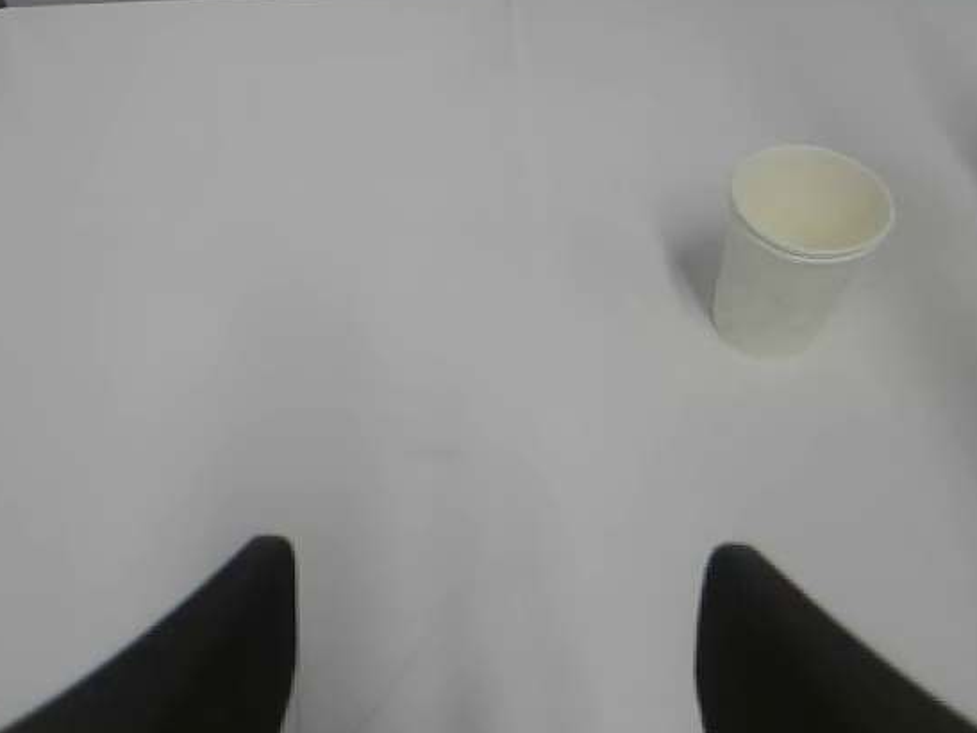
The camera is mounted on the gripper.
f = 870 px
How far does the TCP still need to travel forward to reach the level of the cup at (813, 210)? ~31.8cm
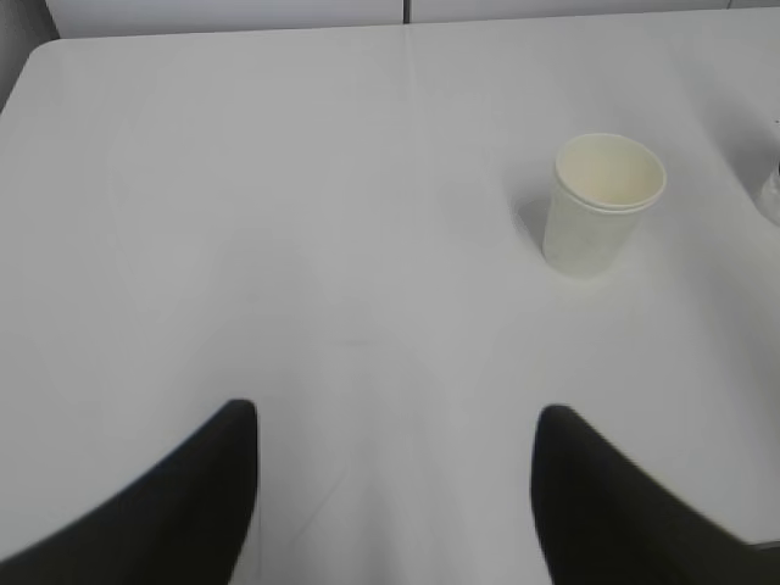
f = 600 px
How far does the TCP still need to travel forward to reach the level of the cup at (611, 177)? ~31.8cm
